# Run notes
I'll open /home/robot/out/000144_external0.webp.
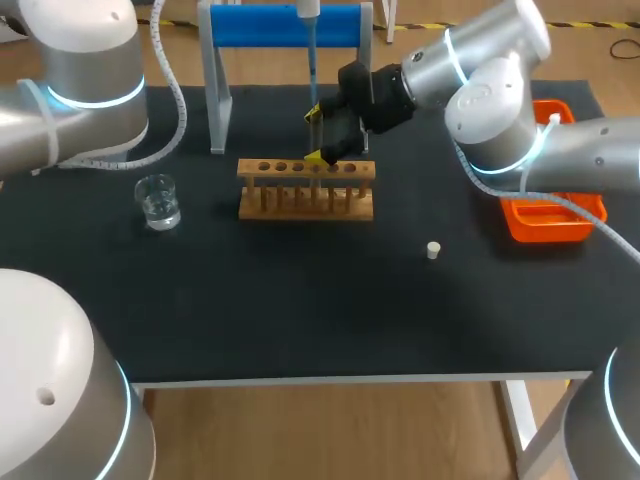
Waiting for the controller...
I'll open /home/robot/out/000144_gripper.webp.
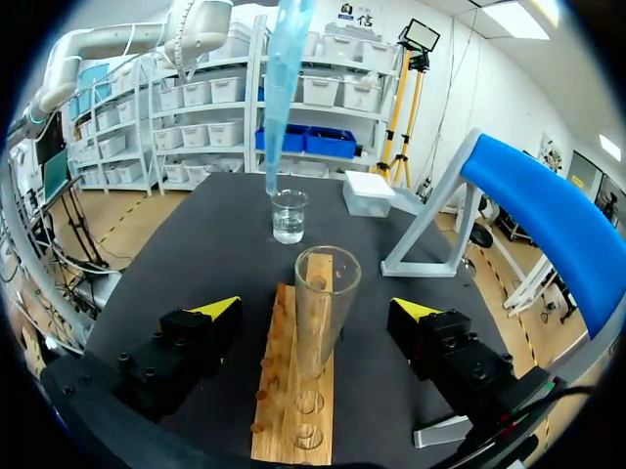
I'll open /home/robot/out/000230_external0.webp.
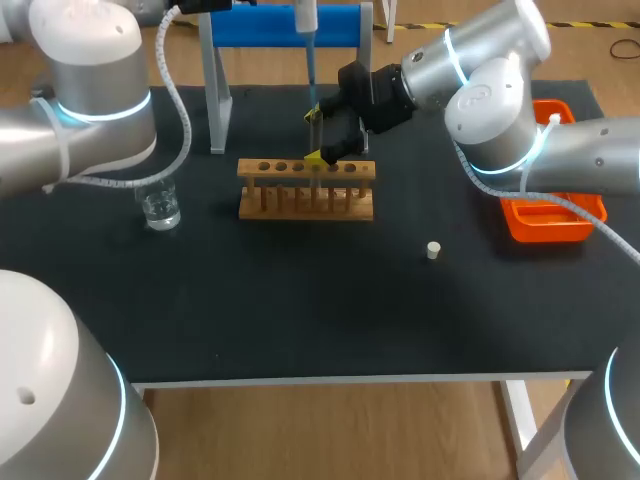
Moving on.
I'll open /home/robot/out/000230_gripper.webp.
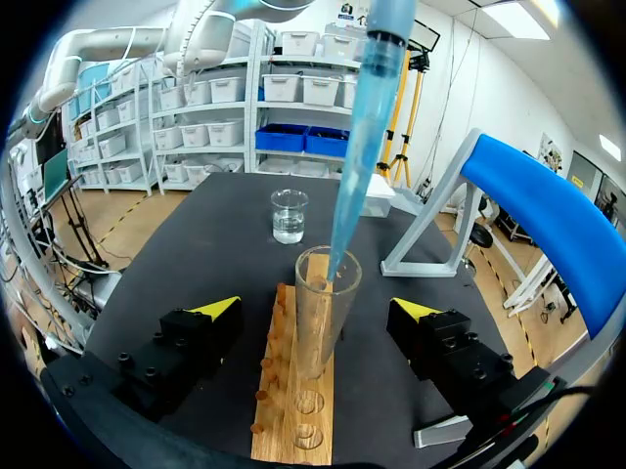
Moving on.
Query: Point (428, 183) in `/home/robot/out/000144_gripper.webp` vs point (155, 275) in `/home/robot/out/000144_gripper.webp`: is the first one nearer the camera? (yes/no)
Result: No.
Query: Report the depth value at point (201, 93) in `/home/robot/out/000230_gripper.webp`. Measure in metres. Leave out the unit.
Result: 1.36
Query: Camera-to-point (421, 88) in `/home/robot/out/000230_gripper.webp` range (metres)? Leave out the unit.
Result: 1.68
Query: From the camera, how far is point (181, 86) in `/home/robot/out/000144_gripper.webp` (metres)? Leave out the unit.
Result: 1.30
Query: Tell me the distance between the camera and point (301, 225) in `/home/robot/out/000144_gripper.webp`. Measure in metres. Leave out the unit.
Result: 0.37
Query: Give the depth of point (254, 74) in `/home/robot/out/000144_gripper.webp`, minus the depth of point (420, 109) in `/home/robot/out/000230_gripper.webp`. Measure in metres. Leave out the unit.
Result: -0.56
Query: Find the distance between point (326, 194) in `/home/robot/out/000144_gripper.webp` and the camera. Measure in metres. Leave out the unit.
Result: 0.56
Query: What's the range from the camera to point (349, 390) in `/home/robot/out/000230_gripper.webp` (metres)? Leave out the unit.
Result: 0.18
